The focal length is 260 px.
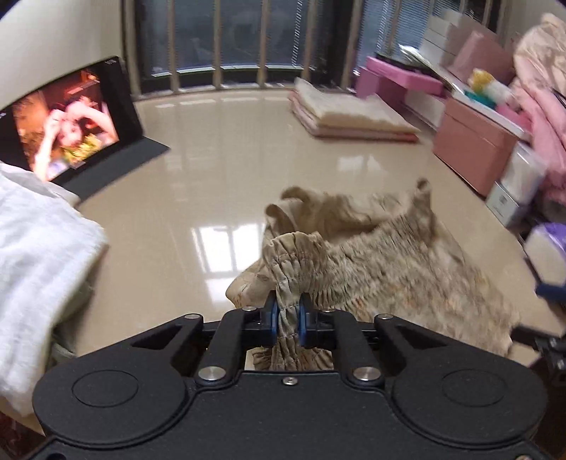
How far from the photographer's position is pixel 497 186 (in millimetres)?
334

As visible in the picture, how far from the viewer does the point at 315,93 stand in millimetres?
513

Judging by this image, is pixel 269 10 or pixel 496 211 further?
pixel 269 10

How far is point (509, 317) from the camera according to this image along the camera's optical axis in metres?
0.209

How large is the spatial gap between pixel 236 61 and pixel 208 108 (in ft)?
0.801

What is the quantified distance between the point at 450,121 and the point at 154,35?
0.836 m

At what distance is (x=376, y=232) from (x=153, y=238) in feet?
0.784

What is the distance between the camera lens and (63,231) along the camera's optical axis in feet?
0.656

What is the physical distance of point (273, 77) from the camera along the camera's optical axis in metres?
0.714

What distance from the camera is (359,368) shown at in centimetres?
6.1

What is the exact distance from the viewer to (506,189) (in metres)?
0.321

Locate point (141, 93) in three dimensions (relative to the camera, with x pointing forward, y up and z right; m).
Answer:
(0.651, 0.442, -0.468)

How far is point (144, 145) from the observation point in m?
0.413

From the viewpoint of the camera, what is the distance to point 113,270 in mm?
226

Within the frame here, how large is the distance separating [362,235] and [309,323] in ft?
0.588

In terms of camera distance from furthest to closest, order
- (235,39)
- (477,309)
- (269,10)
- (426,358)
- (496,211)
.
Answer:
(235,39) → (269,10) → (496,211) → (477,309) → (426,358)

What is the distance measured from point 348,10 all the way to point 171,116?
0.597m

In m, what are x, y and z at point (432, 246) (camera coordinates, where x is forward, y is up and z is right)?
(0.272, -0.015, 0.163)

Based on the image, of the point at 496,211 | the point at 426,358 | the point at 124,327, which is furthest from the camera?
the point at 496,211

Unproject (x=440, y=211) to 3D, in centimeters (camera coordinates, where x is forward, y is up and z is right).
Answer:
(33.8, 3.2, 21.7)

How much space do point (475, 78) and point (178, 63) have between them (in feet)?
2.601

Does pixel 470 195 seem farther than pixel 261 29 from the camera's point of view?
No

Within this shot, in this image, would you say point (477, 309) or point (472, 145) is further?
point (472, 145)
